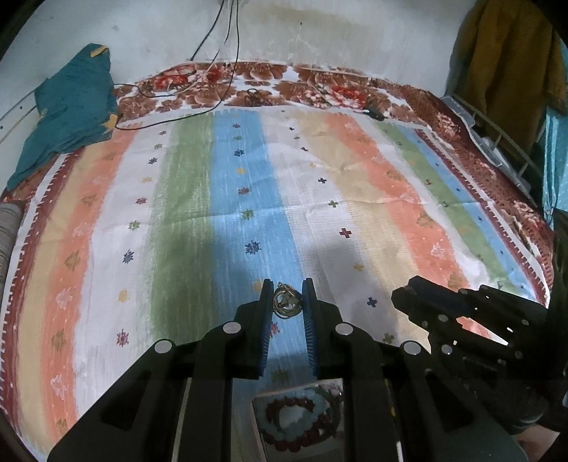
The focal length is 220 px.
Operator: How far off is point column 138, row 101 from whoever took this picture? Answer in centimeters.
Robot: about 55.6 centimeters
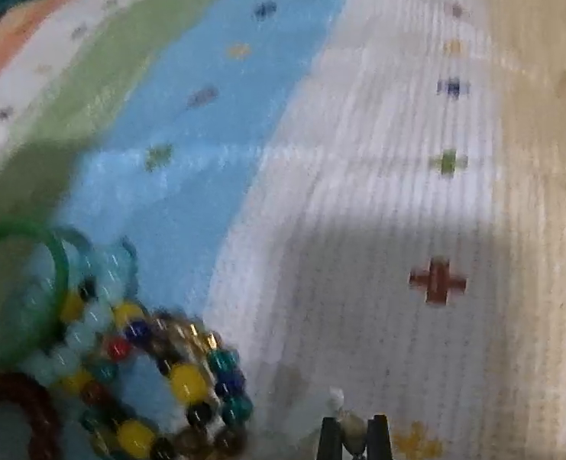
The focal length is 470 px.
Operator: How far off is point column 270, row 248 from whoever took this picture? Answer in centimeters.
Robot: about 18.5 centimeters
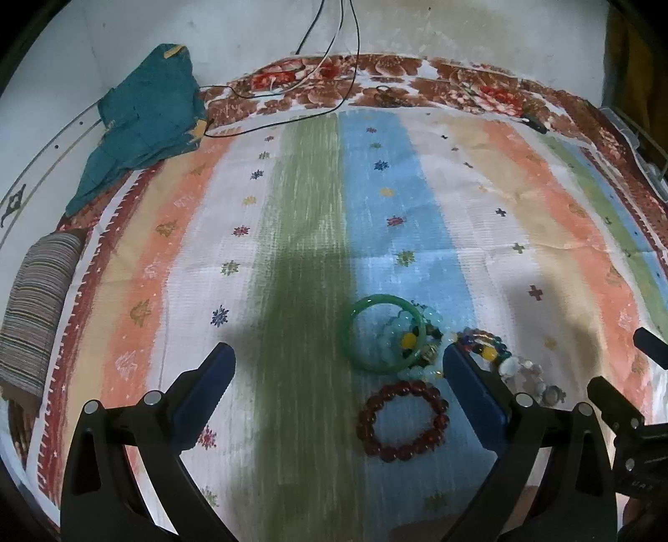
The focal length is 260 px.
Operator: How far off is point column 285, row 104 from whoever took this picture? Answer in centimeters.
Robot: about 52.2 centimeters
